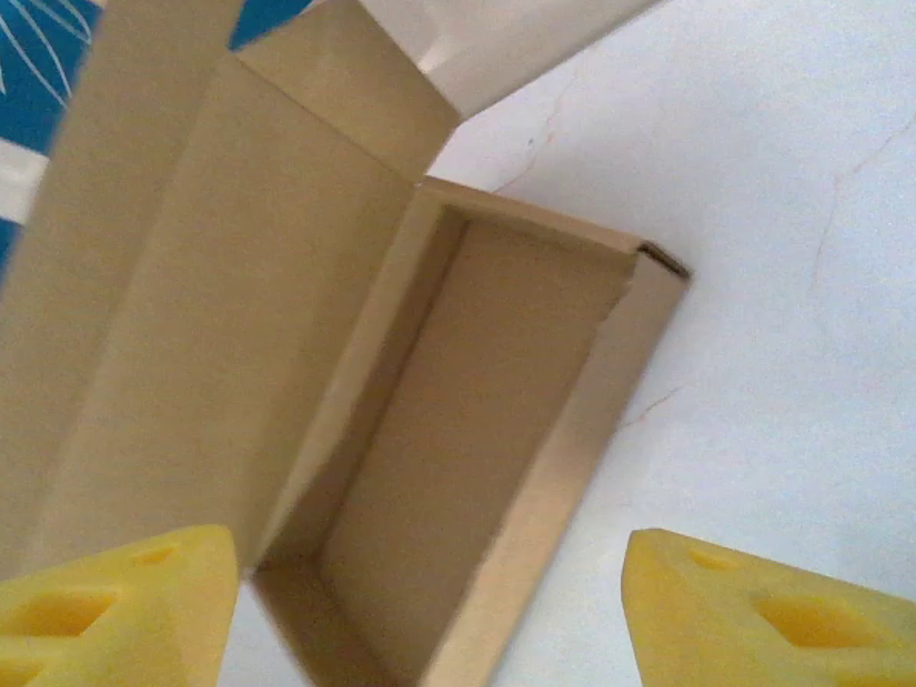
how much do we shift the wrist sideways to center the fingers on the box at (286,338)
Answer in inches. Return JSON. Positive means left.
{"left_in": 2.9}
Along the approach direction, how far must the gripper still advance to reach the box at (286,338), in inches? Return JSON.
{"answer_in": 8.3}
